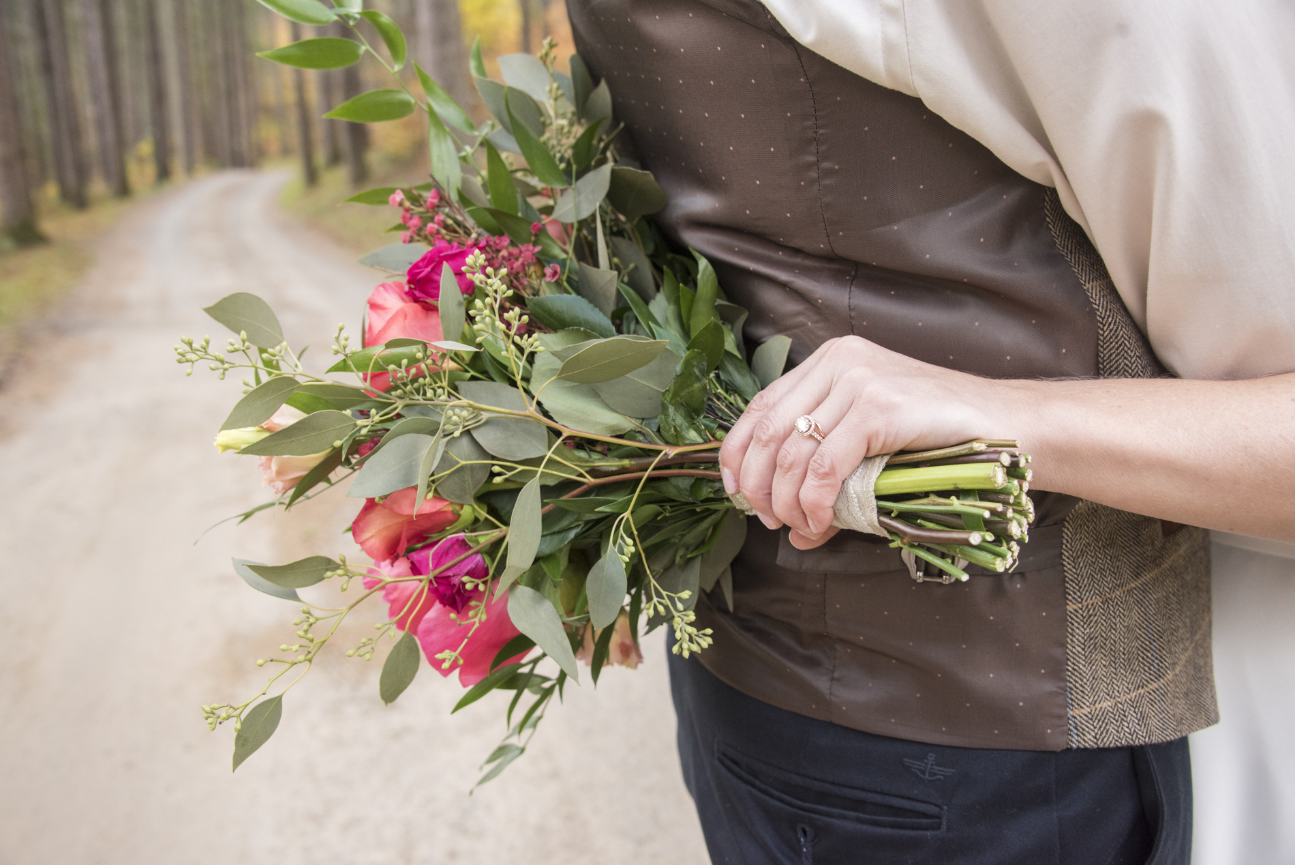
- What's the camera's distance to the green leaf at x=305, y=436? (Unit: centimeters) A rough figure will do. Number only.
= 38
